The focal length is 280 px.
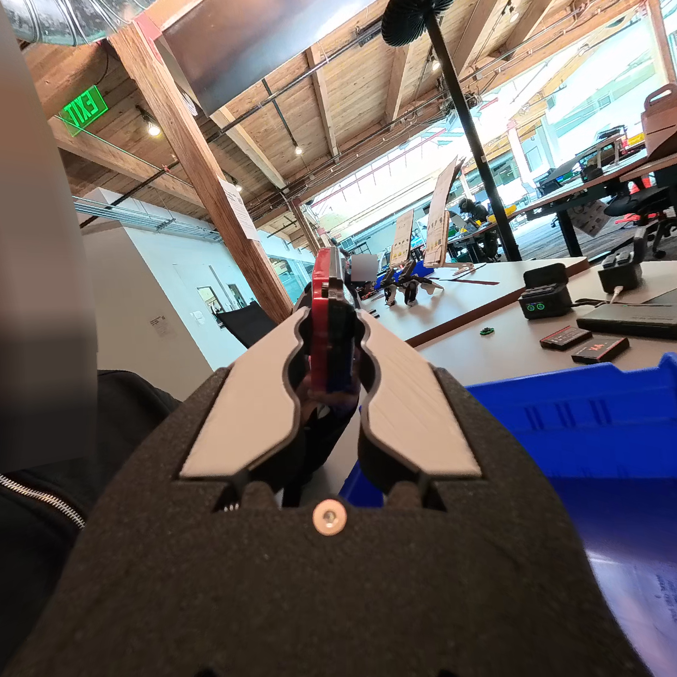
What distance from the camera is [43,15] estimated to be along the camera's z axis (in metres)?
1.305

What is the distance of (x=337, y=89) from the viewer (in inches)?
160.61

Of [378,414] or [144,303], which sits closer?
[378,414]

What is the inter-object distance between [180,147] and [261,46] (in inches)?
34.40

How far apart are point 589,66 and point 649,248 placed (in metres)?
4.784

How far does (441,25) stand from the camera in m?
3.950

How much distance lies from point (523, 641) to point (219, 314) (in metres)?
1.391

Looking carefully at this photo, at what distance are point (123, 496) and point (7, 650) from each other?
27.6cm

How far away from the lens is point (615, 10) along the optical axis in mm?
4571

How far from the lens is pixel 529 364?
452 mm

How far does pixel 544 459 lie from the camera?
264mm

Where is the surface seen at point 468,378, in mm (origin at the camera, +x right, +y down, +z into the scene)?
(229, 70, 503)

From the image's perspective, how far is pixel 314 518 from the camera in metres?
0.053

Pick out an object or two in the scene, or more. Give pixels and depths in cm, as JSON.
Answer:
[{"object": "black zipped jacket", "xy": [37, 494], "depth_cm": 24.2}, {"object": "table", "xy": [458, 318], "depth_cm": 77.4}]

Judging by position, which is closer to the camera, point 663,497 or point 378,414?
point 378,414

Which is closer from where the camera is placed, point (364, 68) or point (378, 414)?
point (378, 414)

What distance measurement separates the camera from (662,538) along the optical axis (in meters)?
0.192

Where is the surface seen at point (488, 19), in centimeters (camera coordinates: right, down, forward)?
(202.0, -428.9, 381.5)
